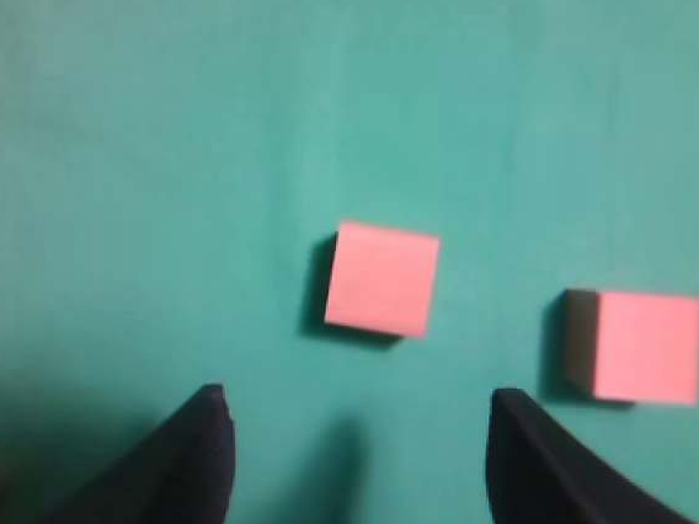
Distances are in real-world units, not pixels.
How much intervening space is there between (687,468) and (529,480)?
144 millimetres

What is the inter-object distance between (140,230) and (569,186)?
14.1cm

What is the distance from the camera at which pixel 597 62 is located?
19.2cm

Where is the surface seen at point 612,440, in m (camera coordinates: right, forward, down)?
(0.085, 0.197, 0.058)

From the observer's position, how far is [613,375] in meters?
0.17

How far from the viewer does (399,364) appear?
0.20 m

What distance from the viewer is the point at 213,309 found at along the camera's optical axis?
0.669 ft

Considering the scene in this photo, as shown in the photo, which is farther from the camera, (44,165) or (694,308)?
(44,165)

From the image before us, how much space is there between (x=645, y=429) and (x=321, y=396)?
0.11 meters

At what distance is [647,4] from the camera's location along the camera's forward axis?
0.19m

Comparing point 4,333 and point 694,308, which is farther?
point 4,333

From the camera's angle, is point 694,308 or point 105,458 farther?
point 105,458

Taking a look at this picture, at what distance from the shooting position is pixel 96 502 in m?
0.08

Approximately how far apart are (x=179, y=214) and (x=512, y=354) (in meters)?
0.12

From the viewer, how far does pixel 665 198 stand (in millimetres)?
193

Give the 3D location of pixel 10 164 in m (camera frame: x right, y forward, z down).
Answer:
(-0.113, 0.204, -0.033)

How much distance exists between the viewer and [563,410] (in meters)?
0.20

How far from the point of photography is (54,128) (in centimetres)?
20.3

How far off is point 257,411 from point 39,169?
108 millimetres

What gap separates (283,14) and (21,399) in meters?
0.15

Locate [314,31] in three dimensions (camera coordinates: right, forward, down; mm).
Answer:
(-11, 197, -75)
